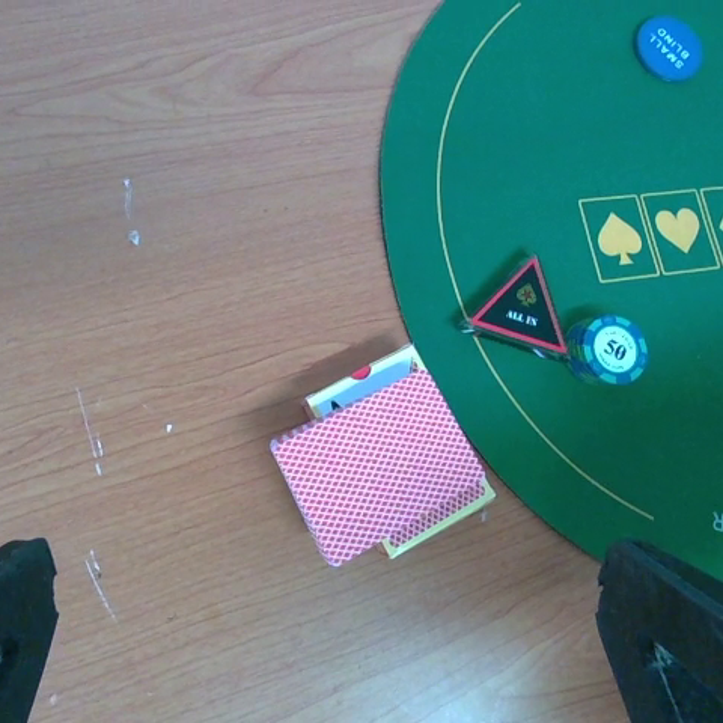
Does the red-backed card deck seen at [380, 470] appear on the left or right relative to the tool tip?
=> Right
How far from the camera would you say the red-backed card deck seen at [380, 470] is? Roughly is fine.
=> 288 mm
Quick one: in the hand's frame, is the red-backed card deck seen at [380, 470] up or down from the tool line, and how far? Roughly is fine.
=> 96 mm down
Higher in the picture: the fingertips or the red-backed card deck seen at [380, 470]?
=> The red-backed card deck seen at [380, 470]
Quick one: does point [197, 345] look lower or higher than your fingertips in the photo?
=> Higher
